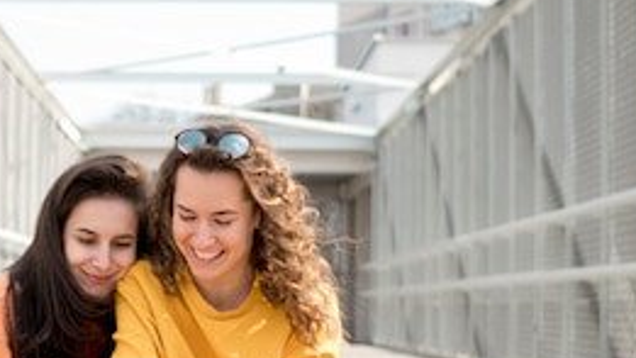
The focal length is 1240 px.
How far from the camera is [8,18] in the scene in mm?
10384

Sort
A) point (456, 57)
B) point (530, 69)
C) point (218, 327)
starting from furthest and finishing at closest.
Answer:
point (456, 57) > point (530, 69) > point (218, 327)

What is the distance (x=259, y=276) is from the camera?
2.32 m

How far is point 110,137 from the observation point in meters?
17.3

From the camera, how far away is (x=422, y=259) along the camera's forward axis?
13863 mm

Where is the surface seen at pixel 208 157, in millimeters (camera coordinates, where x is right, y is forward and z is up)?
(-199, 2251, 40)

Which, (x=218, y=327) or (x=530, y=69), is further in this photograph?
(x=530, y=69)

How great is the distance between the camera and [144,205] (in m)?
2.41

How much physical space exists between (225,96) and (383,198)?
12.3 feet

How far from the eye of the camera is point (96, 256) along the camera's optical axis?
2323 mm

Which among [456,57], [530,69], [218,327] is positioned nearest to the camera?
[218,327]

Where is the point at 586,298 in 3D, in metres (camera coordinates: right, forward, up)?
(1.60, 7.66, -0.72)

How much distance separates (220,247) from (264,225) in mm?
122

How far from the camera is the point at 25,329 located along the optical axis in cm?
226

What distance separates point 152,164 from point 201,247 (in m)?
16.2

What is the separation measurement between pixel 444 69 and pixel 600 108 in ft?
16.9

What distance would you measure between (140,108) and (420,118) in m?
5.40

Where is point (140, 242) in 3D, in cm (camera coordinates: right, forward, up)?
(-35, 241, -12)

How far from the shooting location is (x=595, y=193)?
24.8ft

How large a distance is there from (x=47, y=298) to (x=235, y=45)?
11.4 m

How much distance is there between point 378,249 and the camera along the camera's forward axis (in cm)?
1733

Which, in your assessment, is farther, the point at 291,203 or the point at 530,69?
the point at 530,69
